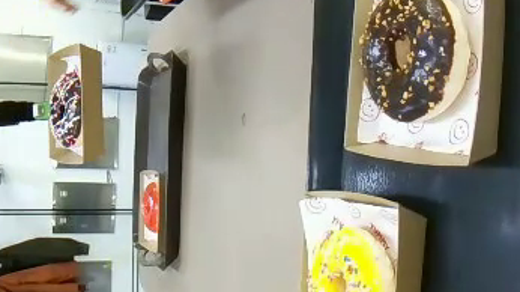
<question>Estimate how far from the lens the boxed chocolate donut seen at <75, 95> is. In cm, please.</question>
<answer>61.4 centimetres</answer>
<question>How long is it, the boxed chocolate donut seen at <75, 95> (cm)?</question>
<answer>14.1 centimetres</answer>
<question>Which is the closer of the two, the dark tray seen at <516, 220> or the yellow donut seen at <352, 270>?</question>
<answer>The dark tray</answer>
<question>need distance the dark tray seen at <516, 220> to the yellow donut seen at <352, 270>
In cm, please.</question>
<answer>13.5 centimetres</answer>
